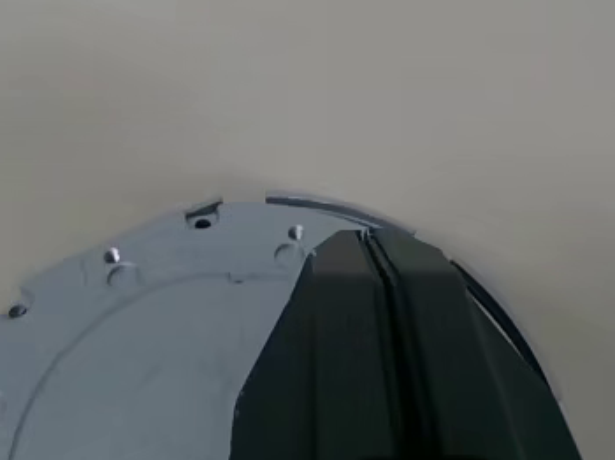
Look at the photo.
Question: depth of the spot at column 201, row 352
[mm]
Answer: 103mm

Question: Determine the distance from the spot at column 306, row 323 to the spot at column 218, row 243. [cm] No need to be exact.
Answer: 5cm

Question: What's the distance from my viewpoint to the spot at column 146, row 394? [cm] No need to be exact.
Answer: 10cm

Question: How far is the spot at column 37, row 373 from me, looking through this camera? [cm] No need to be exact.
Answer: 10cm

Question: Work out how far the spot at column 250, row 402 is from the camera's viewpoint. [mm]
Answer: 65mm

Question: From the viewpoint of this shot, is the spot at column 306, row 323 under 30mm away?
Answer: Nope

